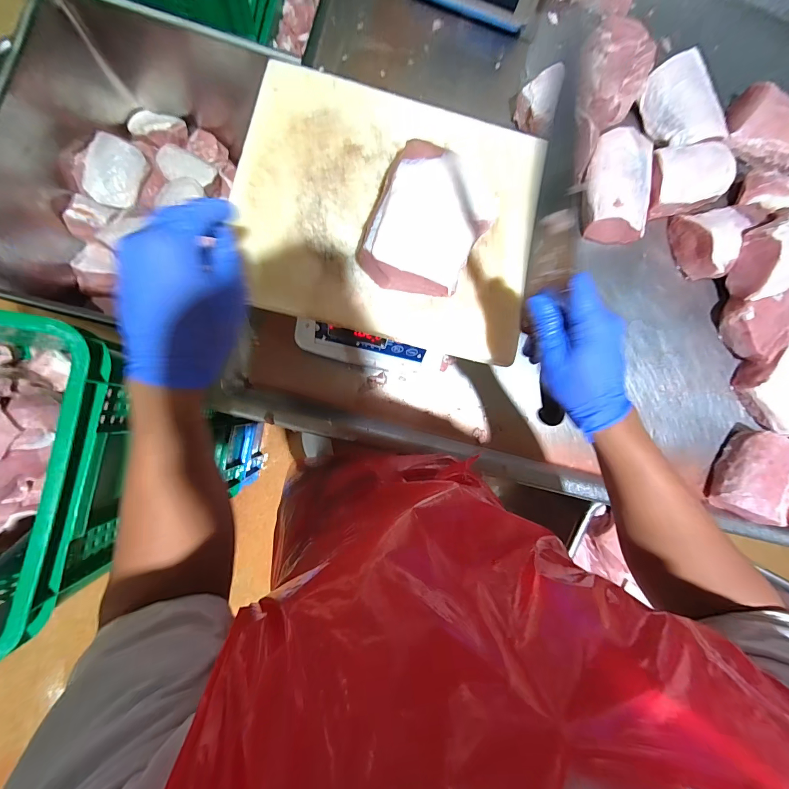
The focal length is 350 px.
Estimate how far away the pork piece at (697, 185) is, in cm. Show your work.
Edges: (652, 176), (736, 176)
Physical size ≈ 15.8 cm
Apparent size = 736 - 652 = 84 px
Distance from the camera = focal length · physical size / apparent size = 350 · 15.8 / 84 = 65.8 cm
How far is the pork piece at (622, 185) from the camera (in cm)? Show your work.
Edges: (621, 126), (614, 244)
Physical size ≈ 21.7 cm
Apparent size = √((621 - 614)² + (244 - 126)²) = 118 px
Distance from the camera = focal length · physical size / apparent size = 350 · 21.7 / 118 = 64.4 cm
